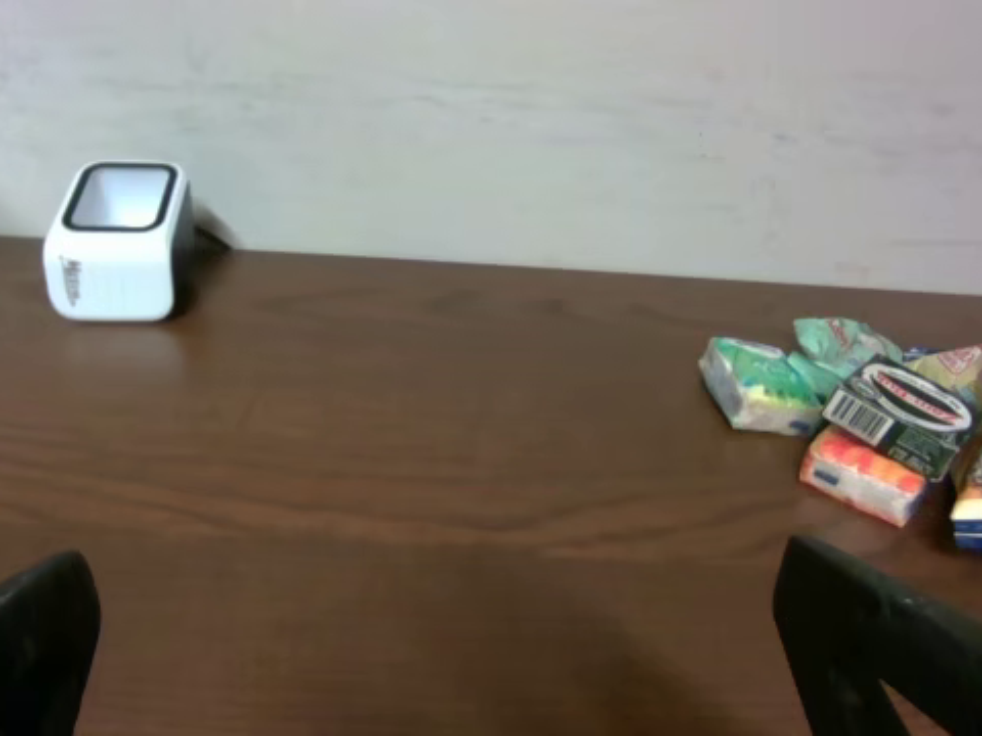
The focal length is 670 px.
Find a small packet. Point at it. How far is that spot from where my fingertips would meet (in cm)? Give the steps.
Where the fingertips would meet: at (424, 608), depth ≈ 9.5 cm
Small packet: at (847, 471), depth ≈ 35.8 cm
Forward = object depth − fingertip depth = 35.8 − 9.5 = 26.3 cm
Right of the fingertips ≈ 23.0 cm
Down from the fingertips ≈ 2.3 cm
Total distance = √(forward² + right² + down²) = √(26.3² + 23.0² + 2.3²) = 35.0 cm
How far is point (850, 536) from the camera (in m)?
0.34
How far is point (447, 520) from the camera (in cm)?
33.9
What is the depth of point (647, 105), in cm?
54.7
